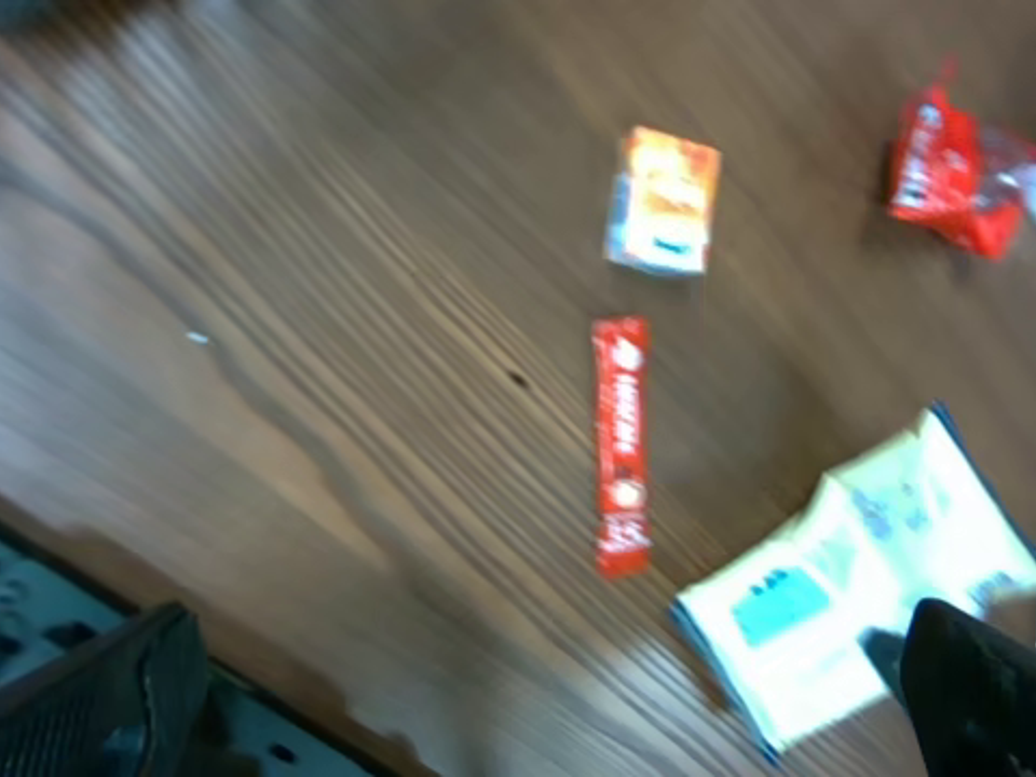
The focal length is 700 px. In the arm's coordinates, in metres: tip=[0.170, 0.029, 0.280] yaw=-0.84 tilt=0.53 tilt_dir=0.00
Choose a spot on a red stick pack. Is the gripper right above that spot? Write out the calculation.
Red stick pack: at (622, 333)
Spot straight below the gripper: (349, 414)
Error right in the image: about 0.155 m
Error up in the image: about 0.045 m
Image right, in the arm's axes = (cos(yaw), sin(yaw)) = (cos(-0.84), sin(-0.84)) = (0.667, -0.745)
Image up, in the arm's axes = (-sin(yaw), cos(yaw)) = (0.745, 0.667)
Move = error right * image right + error up * image up = 0.155 * (0.667, -0.745) + 0.045 * (0.745, 0.667) = (0.137, -0.085) m
Goal = tip + move = (0.170, 0.029) + (0.137, -0.085) = (0.307, -0.056) m
Length of the move = sqrt(0.137^2 + (-0.085)^2) = 0.161 m
Lined up (within 0.02 m)? 0.161 >= 0.02, so no
